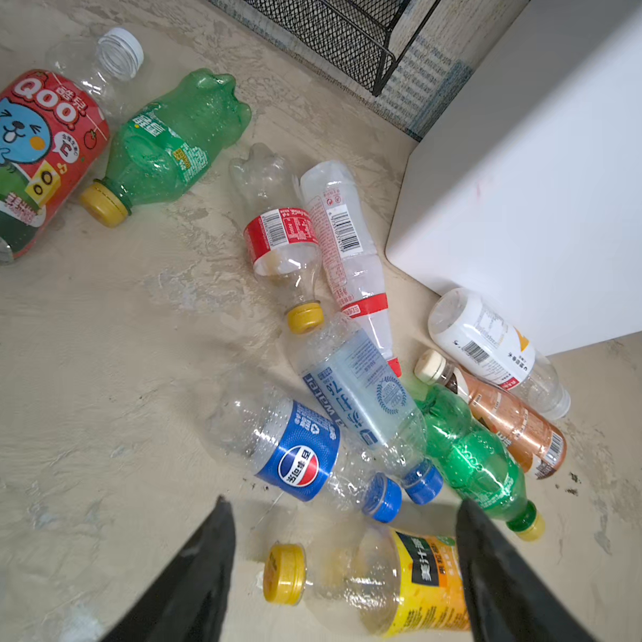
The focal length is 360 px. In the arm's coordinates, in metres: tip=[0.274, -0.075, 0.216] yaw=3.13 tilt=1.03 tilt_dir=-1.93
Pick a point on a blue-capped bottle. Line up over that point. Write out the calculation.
Blue-capped bottle: pixel (270, 435)
Spot straight below the gripper: (210, 509)
Offset right in the picture ~ 0.022 m
Offset up in the picture ~ 0.040 m
Picture right, in the arm's axes = (cos(yaw), sin(yaw)) = (cos(3.13), sin(3.13)) = (-1.000, 0.012)
Picture up, in the arm's axes = (-sin(yaw), cos(yaw)) = (-0.012, -1.000)
Move = offset right * picture right + offset up * picture up = 0.022 * (-1.000, 0.012) + 0.040 * (-0.012, -1.000) = (-0.022, -0.040) m
New position = tip + move = (0.274, -0.075) + (-0.022, -0.040) = (0.252, -0.115) m
Length of the move = sqrt((-0.022)**2 + (-0.040)**2) = 0.046 m
Lined up before moving (within 0.02 m)? 0.046 >= 0.02, so no
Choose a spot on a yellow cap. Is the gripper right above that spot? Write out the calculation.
Yellow cap: pixel (285, 565)
Spot straight below the gripper: (210, 509)
Offset right in the picture ~ 0.041 m
Offset up in the picture ~ -0.030 m
Picture right, in the arm's axes = (cos(yaw), sin(yaw)) = (cos(3.13), sin(3.13)) = (-1.000, 0.012)
Picture up, in the arm's axes = (-sin(yaw), cos(yaw)) = (-0.012, -1.000)
Move = offset right * picture right + offset up * picture up = 0.041 * (-1.000, 0.012) + (-0.030) * (-0.012, -1.000) = (-0.041, 0.030) m
New position = tip + move = (0.274, -0.075) + (-0.041, 0.030) = (0.233, -0.045) m
Length of the move = sqrt((-0.041)**2 + 0.030**2) = 0.051 m
Lined up (within 0.02 m)? 0.051 >= 0.02, so no
